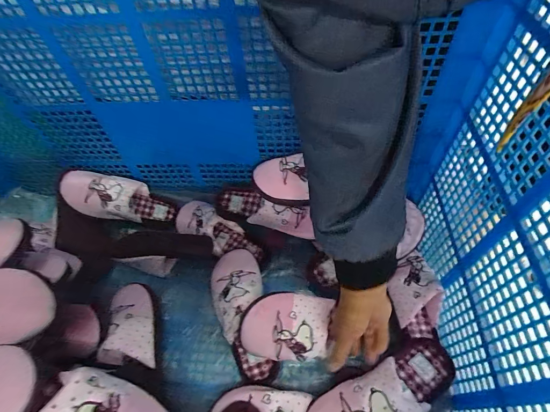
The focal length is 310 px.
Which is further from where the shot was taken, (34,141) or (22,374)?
(34,141)

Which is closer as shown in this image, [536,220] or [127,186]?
[536,220]

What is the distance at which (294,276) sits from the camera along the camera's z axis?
2.071ft

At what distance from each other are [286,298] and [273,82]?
360 mm

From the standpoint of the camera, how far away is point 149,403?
31.2cm

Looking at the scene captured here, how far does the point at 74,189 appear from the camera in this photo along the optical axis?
1.989ft

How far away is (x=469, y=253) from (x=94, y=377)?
19.83 inches

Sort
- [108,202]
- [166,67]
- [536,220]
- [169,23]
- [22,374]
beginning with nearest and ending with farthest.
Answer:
[22,374], [536,220], [169,23], [166,67], [108,202]

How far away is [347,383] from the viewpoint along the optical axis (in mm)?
432

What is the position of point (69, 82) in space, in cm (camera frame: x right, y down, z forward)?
(-35.0, -21.1, 52.1)

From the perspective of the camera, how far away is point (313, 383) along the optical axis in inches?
20.14

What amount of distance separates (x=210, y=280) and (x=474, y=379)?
0.46 m

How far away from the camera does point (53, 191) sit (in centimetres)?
81.2

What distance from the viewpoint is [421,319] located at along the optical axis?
1.746 feet

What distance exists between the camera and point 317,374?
524 millimetres

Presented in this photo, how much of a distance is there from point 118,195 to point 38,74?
0.24 metres

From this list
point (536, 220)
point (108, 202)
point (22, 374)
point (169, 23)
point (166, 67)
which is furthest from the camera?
point (108, 202)

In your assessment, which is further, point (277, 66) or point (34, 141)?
point (34, 141)

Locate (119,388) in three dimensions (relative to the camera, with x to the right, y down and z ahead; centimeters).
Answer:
(-15.6, 18.3, 30.7)

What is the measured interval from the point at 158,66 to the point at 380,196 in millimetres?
402

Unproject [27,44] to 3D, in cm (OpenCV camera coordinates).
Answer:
(-39.1, -25.6, 48.4)

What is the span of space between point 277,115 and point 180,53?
184 mm

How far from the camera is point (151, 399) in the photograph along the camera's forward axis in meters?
0.32
